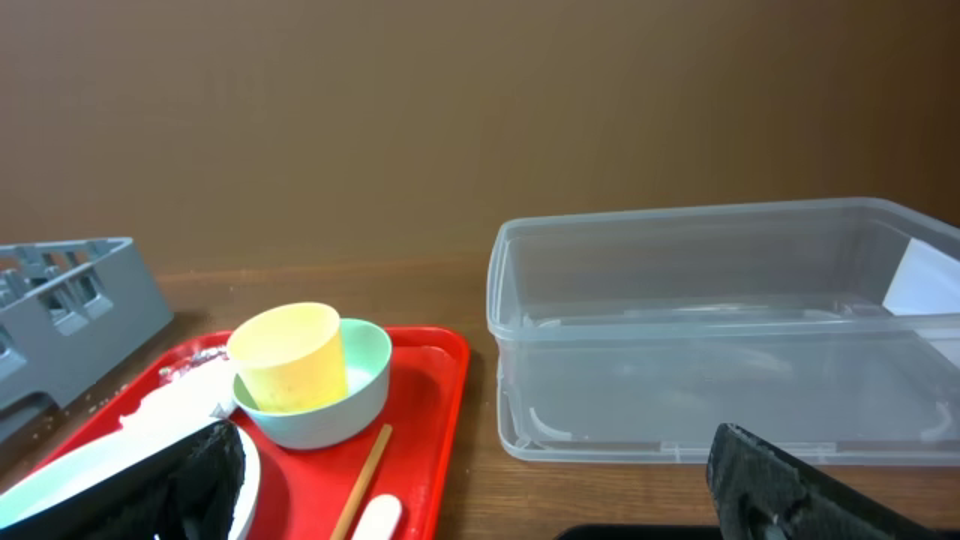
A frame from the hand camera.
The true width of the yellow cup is seven centimetres.
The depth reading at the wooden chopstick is twenty-nine centimetres.
